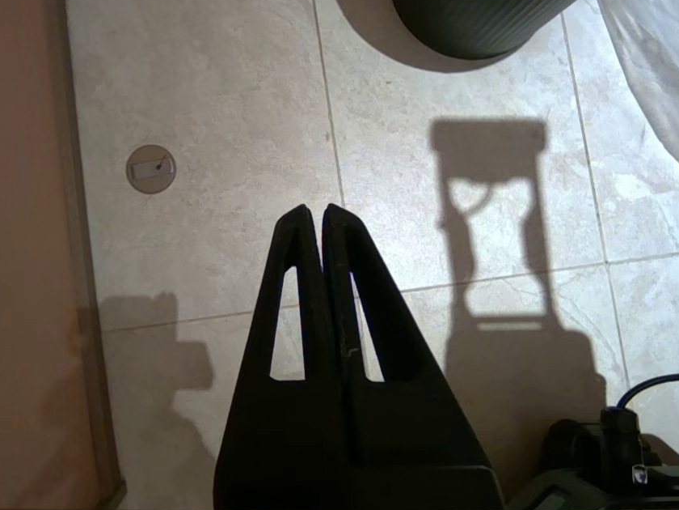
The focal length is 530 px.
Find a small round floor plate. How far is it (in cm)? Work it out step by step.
Location: (149, 164)
Edge pixels: (126, 169), (175, 169)
Span in pixels = 175 − 126 = 49 px
True span ≈ 5.8 cm
Distance = focal length × true span ÷ span in pixels = 530 × 5.8 ÷ 49 = 62.7 cm
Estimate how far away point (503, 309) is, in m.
0.62
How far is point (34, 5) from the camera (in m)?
0.54
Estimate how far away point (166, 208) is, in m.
0.63
